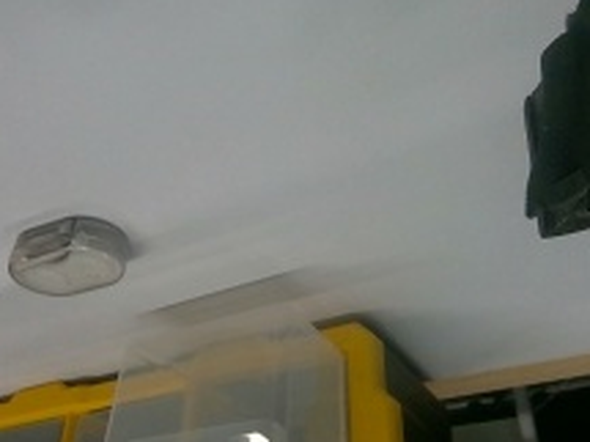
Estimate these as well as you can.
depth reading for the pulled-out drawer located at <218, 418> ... 29.3 centimetres
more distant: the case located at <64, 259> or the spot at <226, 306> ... the spot at <226, 306>
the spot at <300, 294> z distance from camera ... 35.8 centimetres
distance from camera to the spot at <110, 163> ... 26.8 centimetres
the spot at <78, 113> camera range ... 24.5 centimetres
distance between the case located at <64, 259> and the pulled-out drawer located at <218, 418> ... 11.0 centimetres
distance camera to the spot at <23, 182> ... 27.8 centimetres
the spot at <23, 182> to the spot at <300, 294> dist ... 16.5 centimetres
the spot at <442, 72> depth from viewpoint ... 22.6 centimetres
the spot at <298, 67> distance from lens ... 22.5 centimetres
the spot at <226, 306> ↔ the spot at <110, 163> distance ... 13.6 centimetres
